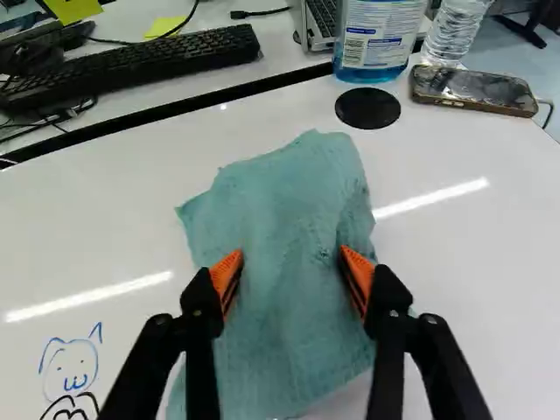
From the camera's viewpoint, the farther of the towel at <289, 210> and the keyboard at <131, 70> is the keyboard.
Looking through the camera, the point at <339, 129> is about 0.281 m away.
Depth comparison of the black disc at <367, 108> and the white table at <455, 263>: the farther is the black disc.
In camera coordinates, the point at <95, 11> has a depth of 0.342 m.
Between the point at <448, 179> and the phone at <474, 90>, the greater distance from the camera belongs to the phone at <474, 90>.
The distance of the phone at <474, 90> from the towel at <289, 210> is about 0.321 m.
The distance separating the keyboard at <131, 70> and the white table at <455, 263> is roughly 0.519 m.
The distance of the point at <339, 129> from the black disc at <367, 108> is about 0.056 m.
